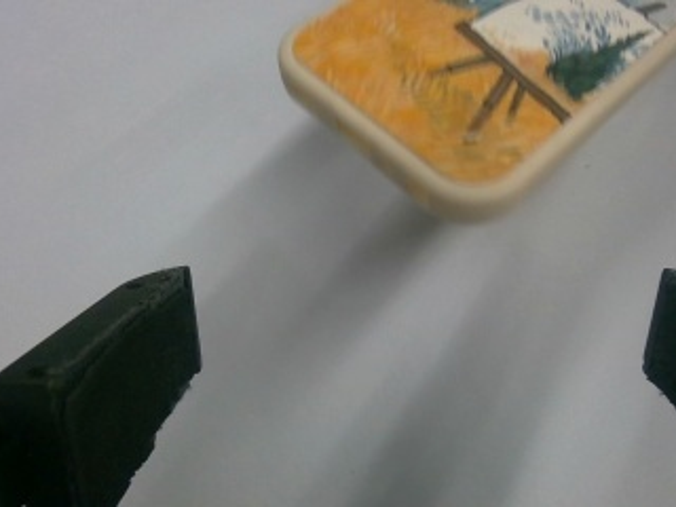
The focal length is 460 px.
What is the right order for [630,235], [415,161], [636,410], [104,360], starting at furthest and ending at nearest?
[630,235], [636,410], [415,161], [104,360]

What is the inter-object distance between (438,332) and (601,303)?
0.066 m

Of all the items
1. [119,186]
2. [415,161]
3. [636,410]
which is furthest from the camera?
[119,186]

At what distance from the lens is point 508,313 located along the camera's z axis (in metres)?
0.171

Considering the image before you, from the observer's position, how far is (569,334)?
0.544 feet

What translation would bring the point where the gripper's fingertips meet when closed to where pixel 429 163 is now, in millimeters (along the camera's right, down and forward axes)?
(1, -28, -8)

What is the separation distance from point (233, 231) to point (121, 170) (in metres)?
0.064

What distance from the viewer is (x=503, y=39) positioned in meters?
0.120

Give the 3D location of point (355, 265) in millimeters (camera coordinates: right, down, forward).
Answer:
(8, 5, 186)

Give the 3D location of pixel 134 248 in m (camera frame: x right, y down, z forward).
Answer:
(-0.084, -0.002, 0.198)

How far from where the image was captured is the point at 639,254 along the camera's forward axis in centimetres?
17.8

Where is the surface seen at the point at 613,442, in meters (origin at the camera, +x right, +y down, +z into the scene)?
(0.094, 0.065, 0.147)

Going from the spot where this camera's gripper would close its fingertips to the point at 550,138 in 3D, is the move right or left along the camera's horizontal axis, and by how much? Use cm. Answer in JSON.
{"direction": "right", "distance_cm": 3.0}

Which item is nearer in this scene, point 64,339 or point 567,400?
point 64,339

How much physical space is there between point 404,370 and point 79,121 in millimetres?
196

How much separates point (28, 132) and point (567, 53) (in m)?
0.238

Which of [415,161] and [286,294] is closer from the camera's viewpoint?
[415,161]

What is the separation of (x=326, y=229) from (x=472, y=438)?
0.099 meters

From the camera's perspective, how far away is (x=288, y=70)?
0.405 ft

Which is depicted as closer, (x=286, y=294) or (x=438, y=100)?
(x=438, y=100)

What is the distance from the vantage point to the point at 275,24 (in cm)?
25.9

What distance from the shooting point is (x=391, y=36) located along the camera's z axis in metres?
0.125

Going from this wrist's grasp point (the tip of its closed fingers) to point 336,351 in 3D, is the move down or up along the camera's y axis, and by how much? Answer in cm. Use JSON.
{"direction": "down", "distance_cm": 2.9}

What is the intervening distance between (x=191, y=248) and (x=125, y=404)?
130 millimetres

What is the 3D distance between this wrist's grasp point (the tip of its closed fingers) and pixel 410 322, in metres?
0.064

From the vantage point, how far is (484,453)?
150 millimetres

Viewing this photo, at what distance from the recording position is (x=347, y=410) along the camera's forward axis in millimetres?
161
